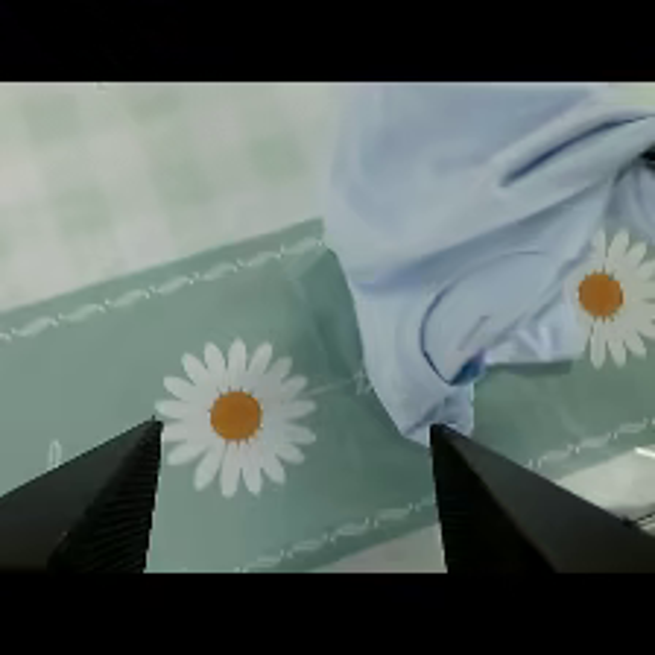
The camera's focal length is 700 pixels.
Prompt: Quick one: depth of the spot at x=159, y=252 (inches)? Reply in plain English.
Response: Looking through the camera, the spot at x=159, y=252 is about 20.7 inches away.

Prompt: distance camera the spot at x=185, y=153
Answer in inches. Reply in plain English.
Response: Along the camera's viewing axis, the spot at x=185, y=153 is 21.4 inches out.

Prompt: Distance of the spot at x=384, y=261 from camera < 47 inches?
Response: yep

Prompt: Tell me if the spot at x=425, y=209 is beyond 10 inches from the camera.
Response: yep

Prompt: Now find how far the spot at x=358, y=457 is from the spot at x=159, y=252. Answer in inches. Reply in plain English.
Response: A straight line from the spot at x=159, y=252 to the spot at x=358, y=457 would be 8.4 inches long.

Prompt: The spot at x=425, y=209 is how far from the spot at x=185, y=153 (inches)? Reply in plain English.
Response: A string stretched from the spot at x=185, y=153 to the spot at x=425, y=209 would measure 7.6 inches.

